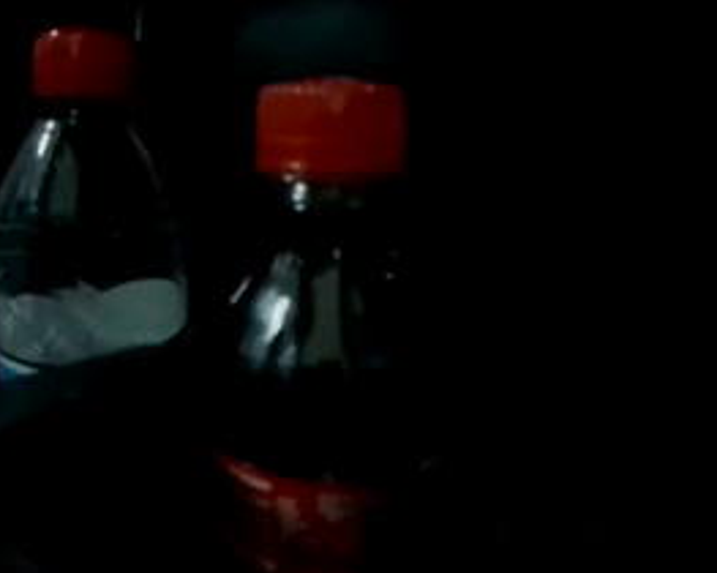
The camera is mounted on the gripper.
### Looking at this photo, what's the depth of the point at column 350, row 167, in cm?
About 6 centimeters

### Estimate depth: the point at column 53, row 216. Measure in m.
About 0.09 meters

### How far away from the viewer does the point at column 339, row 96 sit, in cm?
About 6 centimeters

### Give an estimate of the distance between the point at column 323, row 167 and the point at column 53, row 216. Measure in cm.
About 8 centimeters

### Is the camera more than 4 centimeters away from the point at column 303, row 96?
Yes

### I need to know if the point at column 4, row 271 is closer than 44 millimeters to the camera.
No

